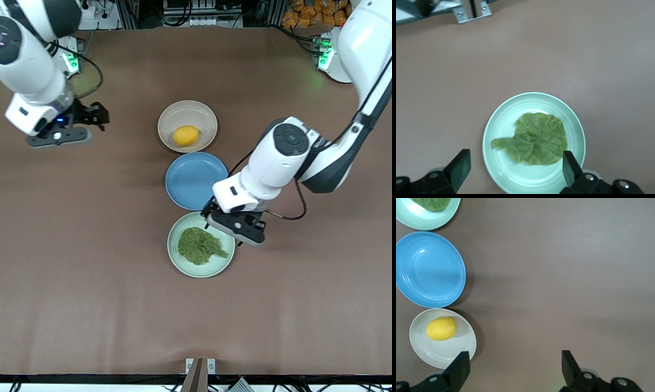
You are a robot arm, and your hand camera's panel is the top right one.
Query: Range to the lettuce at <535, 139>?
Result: Approx. 314 millimetres
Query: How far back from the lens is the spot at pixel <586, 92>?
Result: Approx. 377 millimetres
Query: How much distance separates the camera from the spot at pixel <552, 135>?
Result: Approx. 322 millimetres
